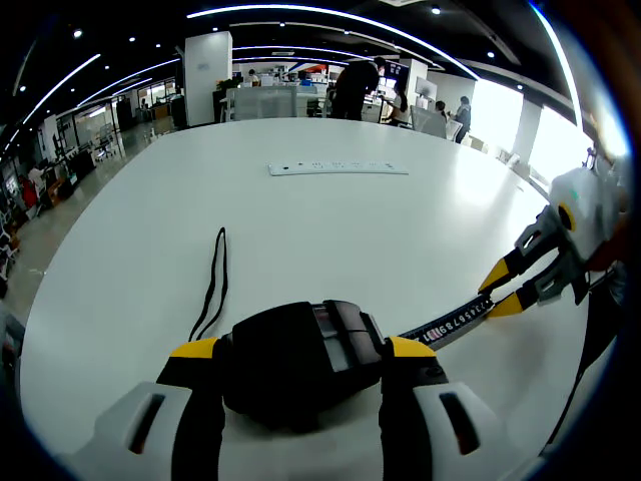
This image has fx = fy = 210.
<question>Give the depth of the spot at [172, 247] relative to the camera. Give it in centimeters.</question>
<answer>21.1 cm</answer>
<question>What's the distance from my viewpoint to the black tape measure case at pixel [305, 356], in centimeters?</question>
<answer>6.7 cm</answer>
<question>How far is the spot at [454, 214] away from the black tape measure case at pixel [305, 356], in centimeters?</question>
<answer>36.9 cm</answer>
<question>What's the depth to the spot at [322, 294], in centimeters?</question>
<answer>18.5 cm</answer>
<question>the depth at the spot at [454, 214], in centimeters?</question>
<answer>31.4 cm</answer>
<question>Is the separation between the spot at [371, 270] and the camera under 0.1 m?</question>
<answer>no</answer>
